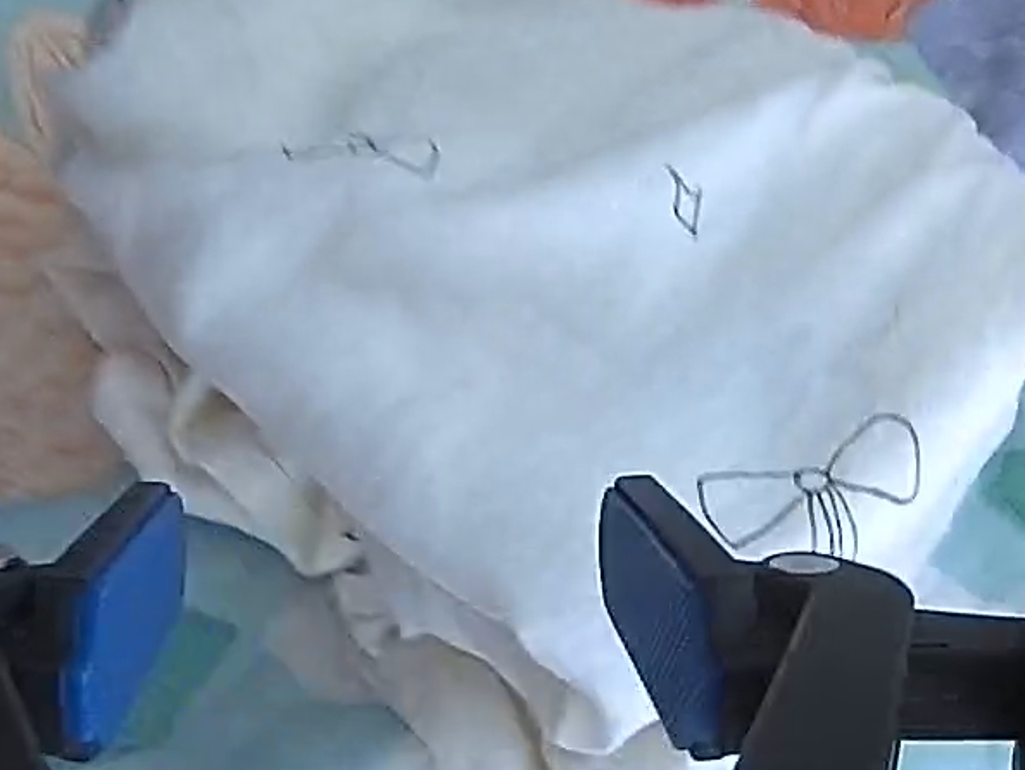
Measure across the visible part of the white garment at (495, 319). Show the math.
True size: about 15.0 cm
Edges: (287, 555), (766, 13)
Size in the image = sqrt((766 - 287)^2 + (555 - 13)^2) = 723 px
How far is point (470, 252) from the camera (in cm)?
22.6
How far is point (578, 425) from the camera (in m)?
0.20
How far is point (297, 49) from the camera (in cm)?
26.7
